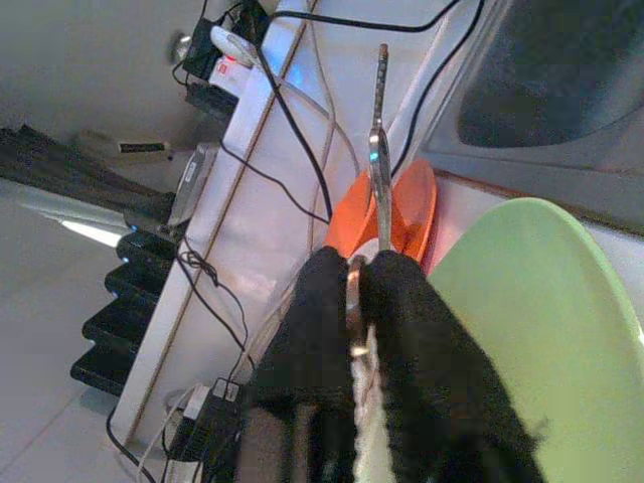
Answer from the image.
The point at (36, 396) appears at a camera distance of 0.696 m.
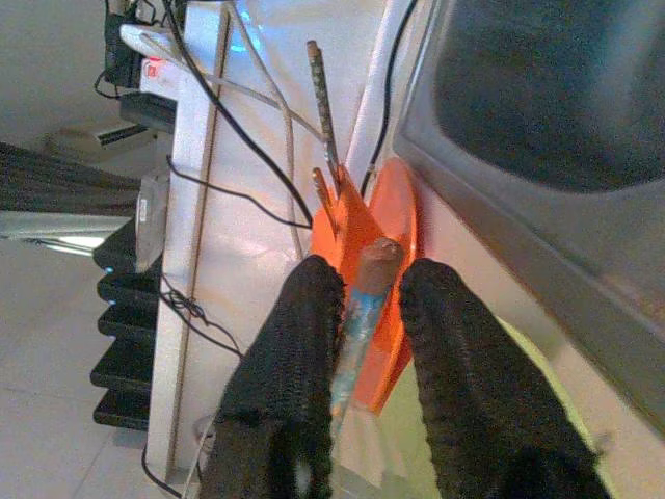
The point at (74, 462) appears at a camera distance of 0.691 m.
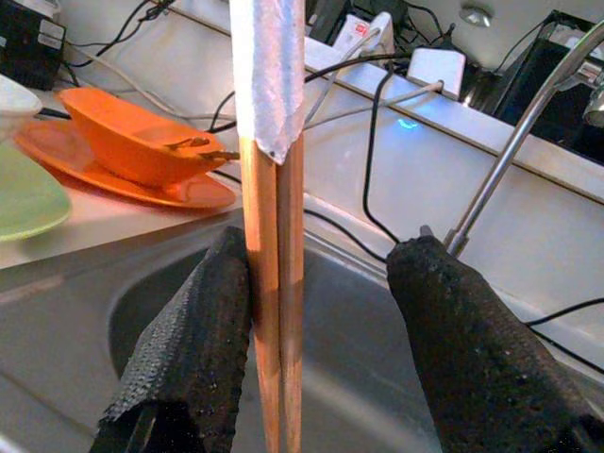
The chopsticks at (275, 237) appears at a camera distance of 0.082 m.
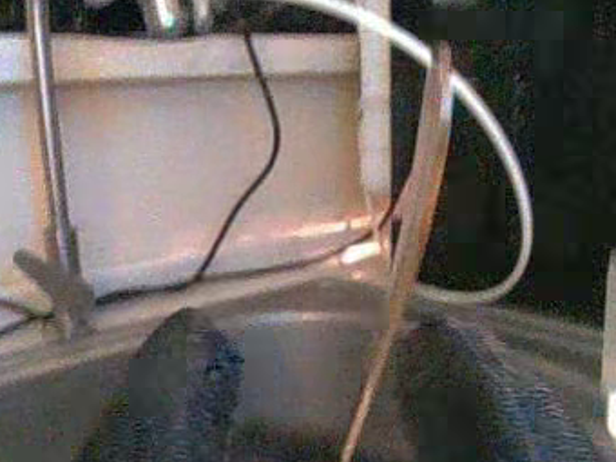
The point at (78, 278) appears at a camera distance of 0.548 m.
